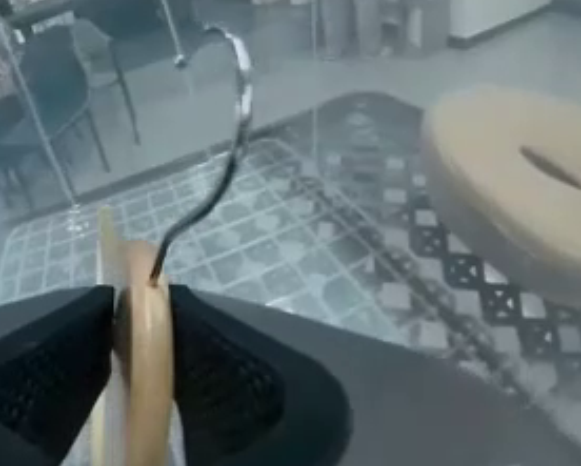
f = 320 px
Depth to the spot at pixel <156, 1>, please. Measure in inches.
9.3
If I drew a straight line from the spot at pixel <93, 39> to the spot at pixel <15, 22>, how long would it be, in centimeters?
8.4
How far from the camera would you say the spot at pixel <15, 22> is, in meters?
0.172
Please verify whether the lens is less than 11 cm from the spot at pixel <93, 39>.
no
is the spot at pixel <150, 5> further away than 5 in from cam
yes
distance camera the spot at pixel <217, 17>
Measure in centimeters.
27.3
